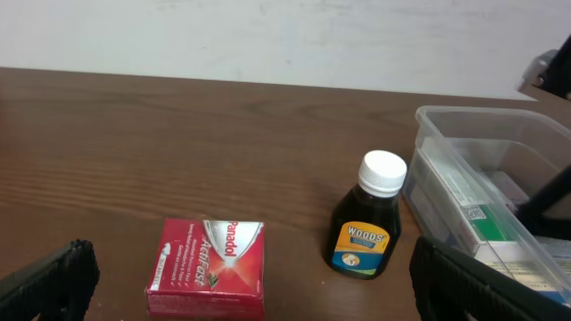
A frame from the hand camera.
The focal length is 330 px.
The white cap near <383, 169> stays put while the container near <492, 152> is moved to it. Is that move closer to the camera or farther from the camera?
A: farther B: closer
B
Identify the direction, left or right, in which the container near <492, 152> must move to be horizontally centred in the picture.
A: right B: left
B
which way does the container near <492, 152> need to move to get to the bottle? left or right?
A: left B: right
A
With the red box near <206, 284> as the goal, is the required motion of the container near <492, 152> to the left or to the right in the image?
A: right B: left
B
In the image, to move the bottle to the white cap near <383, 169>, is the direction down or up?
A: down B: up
B
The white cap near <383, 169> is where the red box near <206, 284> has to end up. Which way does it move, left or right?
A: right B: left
A
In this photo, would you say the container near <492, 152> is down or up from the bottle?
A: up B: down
A
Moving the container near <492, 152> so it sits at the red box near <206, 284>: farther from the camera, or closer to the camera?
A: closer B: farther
A
